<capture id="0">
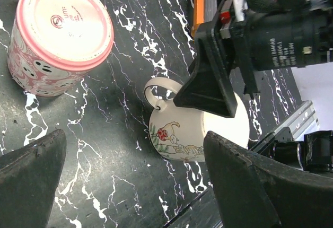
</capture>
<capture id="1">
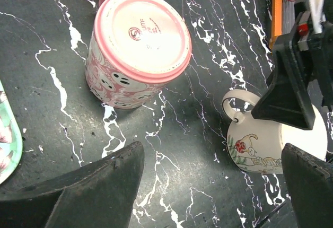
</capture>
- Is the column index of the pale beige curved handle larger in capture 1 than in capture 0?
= yes
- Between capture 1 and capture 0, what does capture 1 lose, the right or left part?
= right
